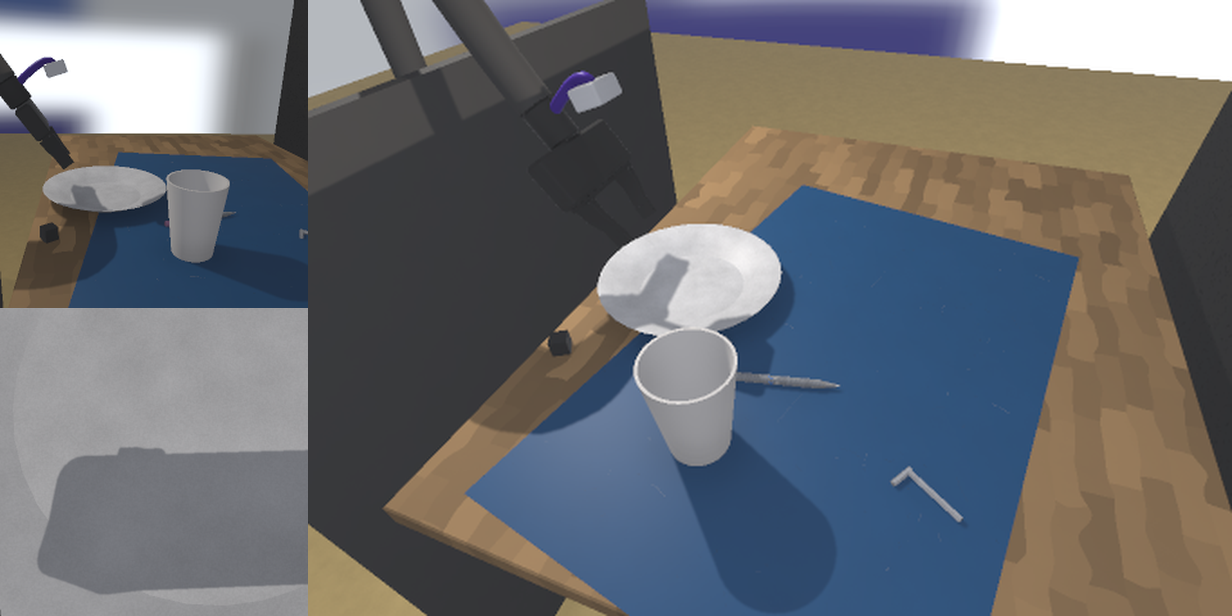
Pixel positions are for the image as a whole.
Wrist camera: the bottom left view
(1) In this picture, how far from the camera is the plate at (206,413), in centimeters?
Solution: 24.0 centimeters
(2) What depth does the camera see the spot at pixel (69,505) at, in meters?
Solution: 0.232 meters
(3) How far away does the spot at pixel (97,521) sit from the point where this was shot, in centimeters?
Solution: 23.1 centimeters
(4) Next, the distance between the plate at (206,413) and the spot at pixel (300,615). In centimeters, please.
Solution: 7.4 centimeters
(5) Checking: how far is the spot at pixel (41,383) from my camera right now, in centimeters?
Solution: 24.4 centimeters
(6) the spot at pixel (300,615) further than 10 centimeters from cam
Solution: yes
